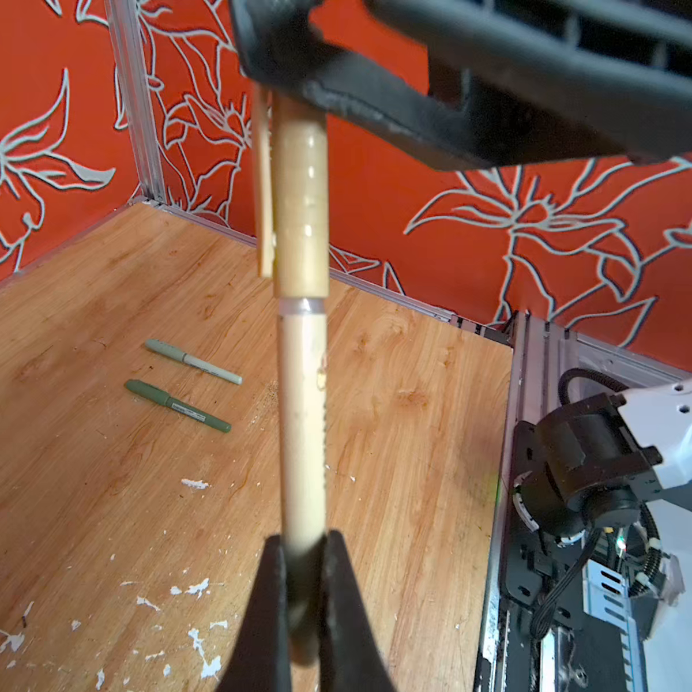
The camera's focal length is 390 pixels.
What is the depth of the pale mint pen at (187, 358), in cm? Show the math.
True span ≈ 14.2 cm
Edge pixels: (146, 341), (242, 381)
Span in pixels = √((242 - 146)² + (381 - 341)²) = 104 px
Depth = focal length · true span / span in pixels = 390 · 14.2 / 104 = 53.2 cm
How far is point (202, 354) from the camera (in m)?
0.523
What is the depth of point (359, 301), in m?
0.622
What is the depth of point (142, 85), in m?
0.695
